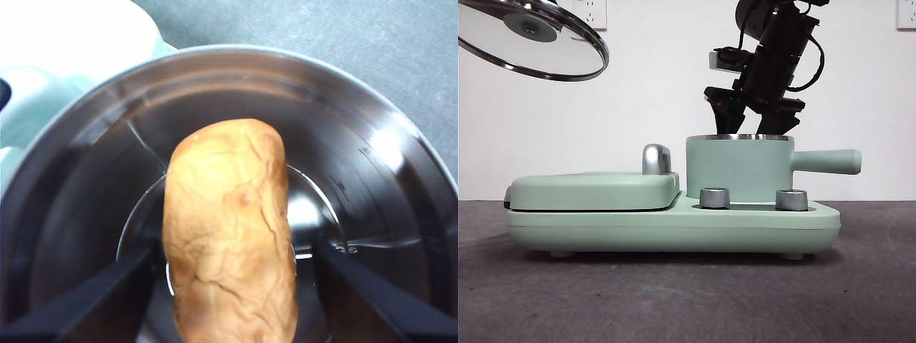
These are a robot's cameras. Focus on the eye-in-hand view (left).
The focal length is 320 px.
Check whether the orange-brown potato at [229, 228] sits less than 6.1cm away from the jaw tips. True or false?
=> true
